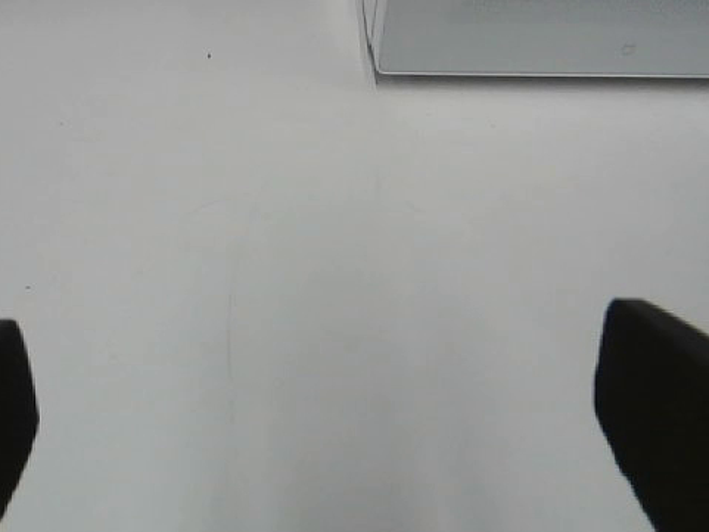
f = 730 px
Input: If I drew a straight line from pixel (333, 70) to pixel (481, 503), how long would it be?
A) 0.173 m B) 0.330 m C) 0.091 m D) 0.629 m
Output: B)
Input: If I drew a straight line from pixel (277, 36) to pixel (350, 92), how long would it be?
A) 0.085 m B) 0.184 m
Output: A)
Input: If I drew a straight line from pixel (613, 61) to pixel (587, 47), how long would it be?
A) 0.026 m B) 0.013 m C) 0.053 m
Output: A)
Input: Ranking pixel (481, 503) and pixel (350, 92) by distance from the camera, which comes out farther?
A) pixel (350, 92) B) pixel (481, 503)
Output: A)
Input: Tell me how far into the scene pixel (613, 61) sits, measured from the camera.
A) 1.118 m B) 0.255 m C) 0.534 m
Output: C)
